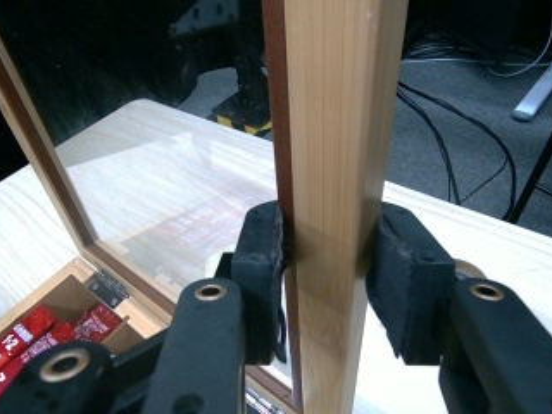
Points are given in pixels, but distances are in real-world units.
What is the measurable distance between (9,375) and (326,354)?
0.208 metres

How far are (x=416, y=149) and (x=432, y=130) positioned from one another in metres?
0.131

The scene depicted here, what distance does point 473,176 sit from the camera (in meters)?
1.246

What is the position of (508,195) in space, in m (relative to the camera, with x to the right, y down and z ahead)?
(0.747, -0.036, 1.169)

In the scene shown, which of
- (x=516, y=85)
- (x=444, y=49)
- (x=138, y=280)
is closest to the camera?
(x=138, y=280)

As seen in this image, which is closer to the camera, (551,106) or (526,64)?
(551,106)

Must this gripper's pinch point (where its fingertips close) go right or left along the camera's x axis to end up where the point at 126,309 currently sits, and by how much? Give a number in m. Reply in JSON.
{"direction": "left", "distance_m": 0.112}

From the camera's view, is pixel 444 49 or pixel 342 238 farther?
pixel 444 49

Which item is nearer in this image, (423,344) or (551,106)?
(423,344)

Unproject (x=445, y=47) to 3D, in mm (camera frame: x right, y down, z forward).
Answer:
(859, -807, 1848)

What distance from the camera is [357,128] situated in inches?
2.72

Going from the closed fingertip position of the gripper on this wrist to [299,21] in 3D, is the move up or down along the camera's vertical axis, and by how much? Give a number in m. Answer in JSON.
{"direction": "up", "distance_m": 0.039}

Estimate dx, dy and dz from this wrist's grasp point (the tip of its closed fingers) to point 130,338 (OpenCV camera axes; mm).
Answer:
(-108, 79, 135)

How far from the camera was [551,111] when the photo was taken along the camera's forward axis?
4.618 feet

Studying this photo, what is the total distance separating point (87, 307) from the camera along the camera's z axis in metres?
0.295

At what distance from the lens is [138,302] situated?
25.6cm

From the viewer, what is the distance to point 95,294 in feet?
0.878

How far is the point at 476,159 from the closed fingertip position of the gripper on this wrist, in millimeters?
1393

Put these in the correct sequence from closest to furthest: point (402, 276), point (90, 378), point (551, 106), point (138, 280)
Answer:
point (90, 378), point (402, 276), point (138, 280), point (551, 106)

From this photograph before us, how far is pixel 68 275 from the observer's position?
278 millimetres

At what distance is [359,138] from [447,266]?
30mm

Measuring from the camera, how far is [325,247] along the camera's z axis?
0.293 feet

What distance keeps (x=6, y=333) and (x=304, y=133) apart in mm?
275

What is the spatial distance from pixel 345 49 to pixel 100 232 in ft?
0.862

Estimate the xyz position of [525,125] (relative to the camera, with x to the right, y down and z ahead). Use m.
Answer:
(0.948, -0.312, 1.376)

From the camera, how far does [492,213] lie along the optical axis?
1136mm

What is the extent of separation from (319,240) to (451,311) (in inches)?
1.28
